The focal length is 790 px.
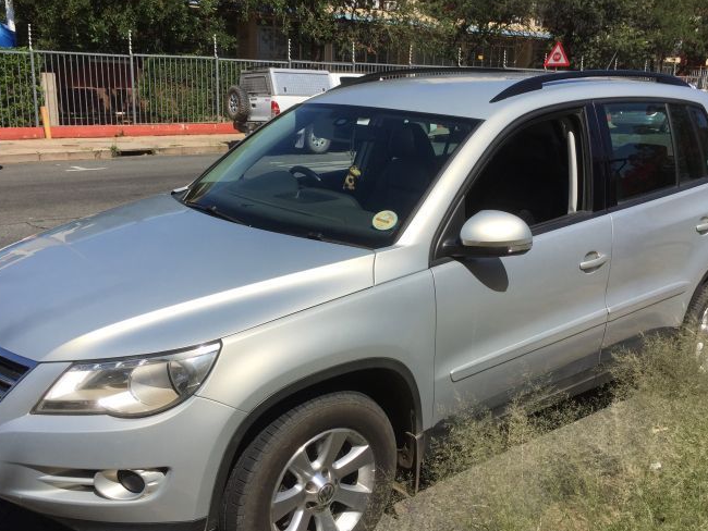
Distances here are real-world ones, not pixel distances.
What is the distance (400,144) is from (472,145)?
38 cm

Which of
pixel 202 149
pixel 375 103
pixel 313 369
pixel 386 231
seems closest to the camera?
pixel 313 369

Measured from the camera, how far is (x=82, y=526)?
250 centimetres

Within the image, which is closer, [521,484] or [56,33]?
[521,484]

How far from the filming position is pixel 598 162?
12.6 ft

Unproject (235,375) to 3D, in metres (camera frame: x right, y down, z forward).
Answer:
(-0.38, 0.35, 2.49)

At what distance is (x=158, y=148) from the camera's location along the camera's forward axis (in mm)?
18690

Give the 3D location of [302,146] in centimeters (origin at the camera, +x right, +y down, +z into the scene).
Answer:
(-27, -61, 407)

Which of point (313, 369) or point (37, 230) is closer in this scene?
point (313, 369)

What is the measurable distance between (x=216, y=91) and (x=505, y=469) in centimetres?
2078

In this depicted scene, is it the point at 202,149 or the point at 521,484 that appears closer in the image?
the point at 521,484

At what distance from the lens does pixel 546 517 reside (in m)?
2.87

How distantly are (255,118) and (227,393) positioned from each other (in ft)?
53.0

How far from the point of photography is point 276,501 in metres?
2.67

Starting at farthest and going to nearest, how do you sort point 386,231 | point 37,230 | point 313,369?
point 37,230 > point 386,231 > point 313,369

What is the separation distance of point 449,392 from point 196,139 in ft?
61.1

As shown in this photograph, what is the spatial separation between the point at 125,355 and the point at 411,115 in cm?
185

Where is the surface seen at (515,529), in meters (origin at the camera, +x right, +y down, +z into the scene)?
(0.53, 0.87, 2.60)

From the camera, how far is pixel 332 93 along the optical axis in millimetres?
4296

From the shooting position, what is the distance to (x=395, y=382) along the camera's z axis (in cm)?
299

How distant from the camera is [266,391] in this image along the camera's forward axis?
2530 mm

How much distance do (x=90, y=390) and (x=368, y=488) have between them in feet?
3.69

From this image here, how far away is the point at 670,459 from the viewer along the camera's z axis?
3.09m
